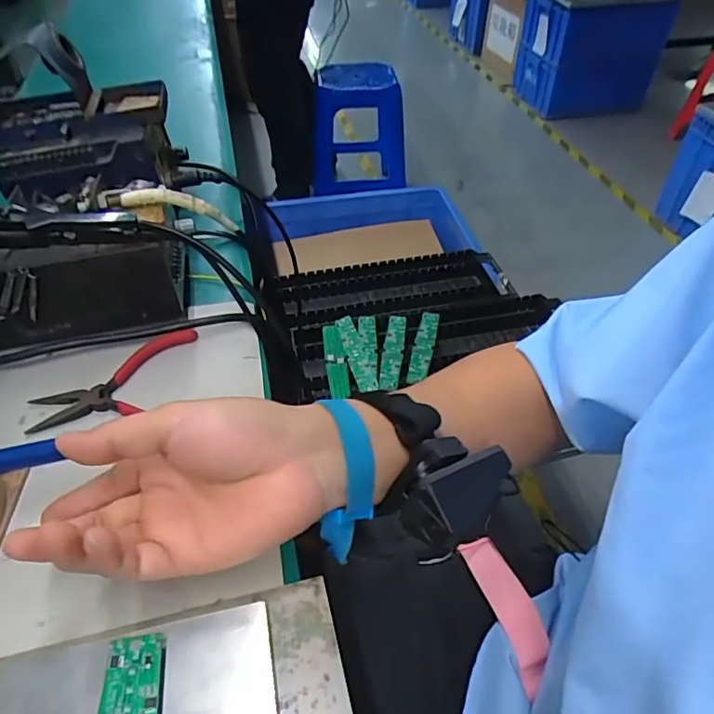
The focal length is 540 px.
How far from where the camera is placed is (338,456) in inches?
10.80

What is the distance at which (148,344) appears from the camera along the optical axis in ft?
1.352

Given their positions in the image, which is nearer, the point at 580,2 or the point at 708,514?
the point at 708,514

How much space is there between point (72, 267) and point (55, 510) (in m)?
0.174

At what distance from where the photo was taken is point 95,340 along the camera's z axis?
0.419 m

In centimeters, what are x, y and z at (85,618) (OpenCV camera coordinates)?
(-14.4, 13.9, 28.5)

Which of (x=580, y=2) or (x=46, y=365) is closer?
(x=46, y=365)

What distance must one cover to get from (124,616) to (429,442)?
18.7 centimetres

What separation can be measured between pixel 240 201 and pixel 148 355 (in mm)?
220

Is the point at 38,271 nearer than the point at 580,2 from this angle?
Yes

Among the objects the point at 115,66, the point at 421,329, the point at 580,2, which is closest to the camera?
the point at 421,329

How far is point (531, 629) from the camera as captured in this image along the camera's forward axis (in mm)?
412

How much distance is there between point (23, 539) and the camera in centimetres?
25.7

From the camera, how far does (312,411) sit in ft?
0.931

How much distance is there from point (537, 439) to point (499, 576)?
0.475ft

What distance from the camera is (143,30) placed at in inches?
40.14

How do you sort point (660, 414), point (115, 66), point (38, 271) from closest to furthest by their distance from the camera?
point (660, 414), point (38, 271), point (115, 66)

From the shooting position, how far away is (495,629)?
1.368 ft

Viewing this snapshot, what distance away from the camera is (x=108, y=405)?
0.375m

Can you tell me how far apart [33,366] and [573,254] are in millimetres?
1710

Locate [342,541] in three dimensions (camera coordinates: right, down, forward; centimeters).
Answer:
(-0.8, 10.2, 29.7)

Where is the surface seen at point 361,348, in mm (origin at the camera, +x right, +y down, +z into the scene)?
(6, -12, 751)

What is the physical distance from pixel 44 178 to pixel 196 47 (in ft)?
1.723
